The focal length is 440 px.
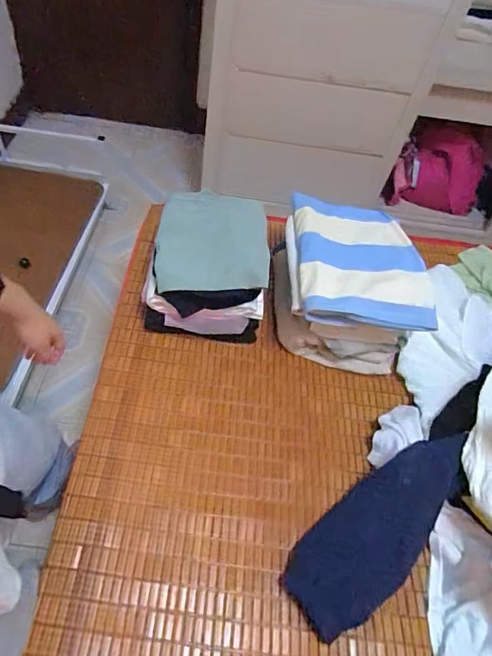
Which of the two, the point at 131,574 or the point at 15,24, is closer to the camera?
the point at 131,574

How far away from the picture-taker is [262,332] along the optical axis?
987 mm

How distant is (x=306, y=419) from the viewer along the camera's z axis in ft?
3.016

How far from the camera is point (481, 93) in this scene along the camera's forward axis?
1504mm

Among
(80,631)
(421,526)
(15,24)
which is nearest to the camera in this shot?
(80,631)

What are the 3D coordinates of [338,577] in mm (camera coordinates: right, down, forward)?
(134, 358, 765)

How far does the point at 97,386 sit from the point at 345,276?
529 mm

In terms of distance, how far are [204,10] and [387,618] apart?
1727mm

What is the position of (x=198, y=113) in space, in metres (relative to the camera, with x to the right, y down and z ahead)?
(-0.238, -1.087, 2.000)

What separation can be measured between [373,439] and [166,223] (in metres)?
0.578

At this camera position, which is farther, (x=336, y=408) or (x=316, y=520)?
(x=336, y=408)

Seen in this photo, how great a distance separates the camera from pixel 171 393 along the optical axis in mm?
899

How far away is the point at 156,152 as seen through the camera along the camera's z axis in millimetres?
2009

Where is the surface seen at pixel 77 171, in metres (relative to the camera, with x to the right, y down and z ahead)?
(-0.700, -0.664, 1.670)

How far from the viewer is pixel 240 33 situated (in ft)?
4.384

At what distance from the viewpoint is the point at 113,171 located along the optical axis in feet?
6.048

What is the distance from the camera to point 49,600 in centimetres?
71.2

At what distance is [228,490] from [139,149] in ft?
5.671

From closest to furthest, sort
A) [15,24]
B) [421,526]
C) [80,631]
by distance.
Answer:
[80,631] < [421,526] < [15,24]

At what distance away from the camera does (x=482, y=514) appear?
73.8cm

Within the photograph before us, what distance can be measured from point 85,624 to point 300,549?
0.337 metres

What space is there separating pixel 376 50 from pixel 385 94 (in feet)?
0.493

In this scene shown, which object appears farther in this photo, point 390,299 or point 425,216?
point 425,216
